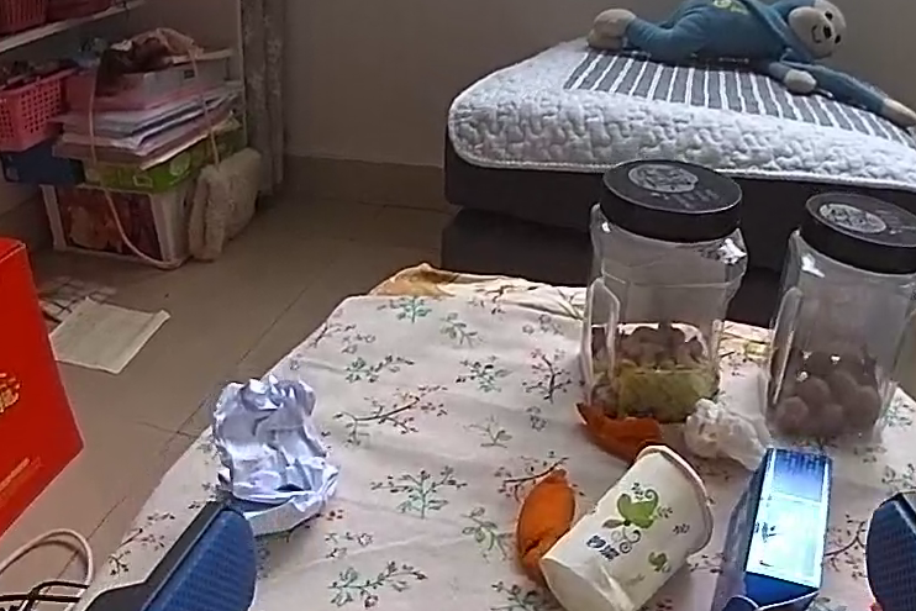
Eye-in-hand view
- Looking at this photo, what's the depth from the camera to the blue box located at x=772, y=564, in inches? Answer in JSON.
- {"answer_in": 13.9}
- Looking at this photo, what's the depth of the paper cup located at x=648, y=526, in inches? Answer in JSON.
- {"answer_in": 14.4}
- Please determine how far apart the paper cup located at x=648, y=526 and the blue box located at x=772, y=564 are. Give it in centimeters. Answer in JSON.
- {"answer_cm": 6.5}
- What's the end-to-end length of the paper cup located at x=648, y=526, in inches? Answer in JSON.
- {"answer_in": 3.8}
